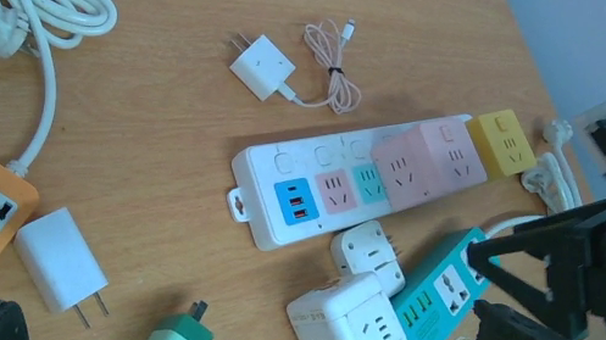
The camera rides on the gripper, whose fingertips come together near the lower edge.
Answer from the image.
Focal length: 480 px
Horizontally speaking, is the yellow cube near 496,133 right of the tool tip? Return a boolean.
True
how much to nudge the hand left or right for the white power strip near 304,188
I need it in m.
0.044 m right, roughly.
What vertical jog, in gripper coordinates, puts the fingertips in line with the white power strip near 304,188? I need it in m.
Go 0.112 m down.
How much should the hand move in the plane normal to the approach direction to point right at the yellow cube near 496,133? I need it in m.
It's 0.222 m right and 0.092 m down.
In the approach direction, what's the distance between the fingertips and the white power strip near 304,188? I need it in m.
0.258 m more.
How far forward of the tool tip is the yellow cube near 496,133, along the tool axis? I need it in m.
The yellow cube near 496,133: 0.325 m.
